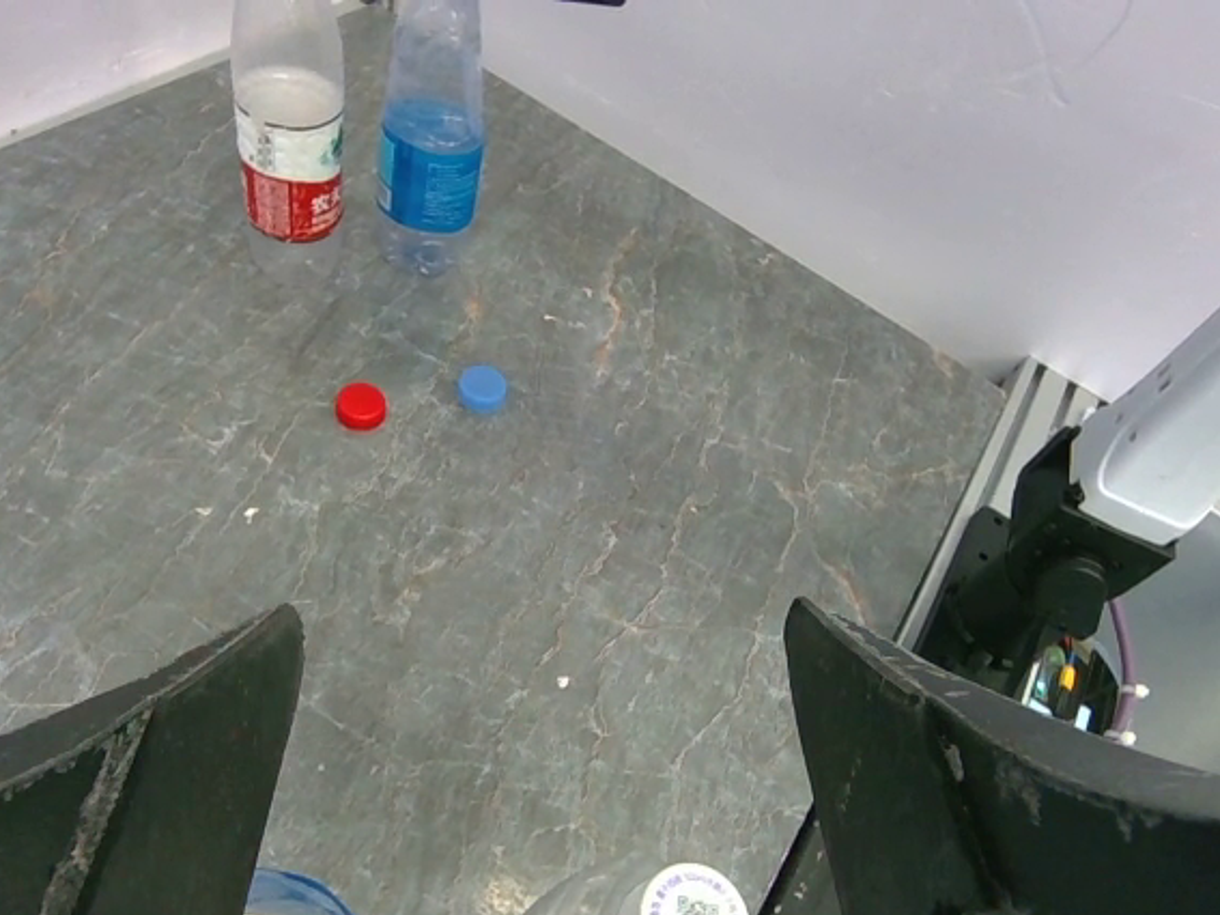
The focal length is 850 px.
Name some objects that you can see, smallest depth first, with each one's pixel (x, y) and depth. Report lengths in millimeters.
1. clear plastic bottle: [285, 54], 462 mm
2. red bottle cap: [360, 405], 534 mm
3. clear plastic bottle: [431, 156], 538 mm
4. blue bottle cap: [480, 390], 563 mm

